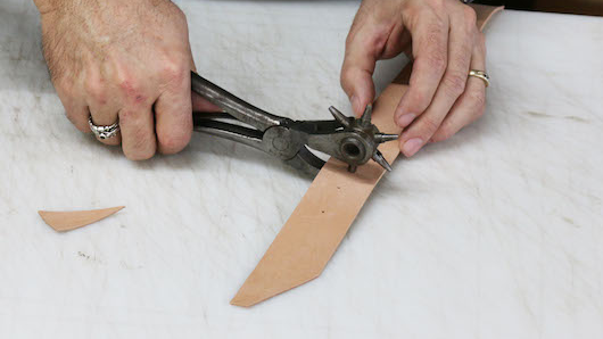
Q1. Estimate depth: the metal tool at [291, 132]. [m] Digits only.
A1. 0.895

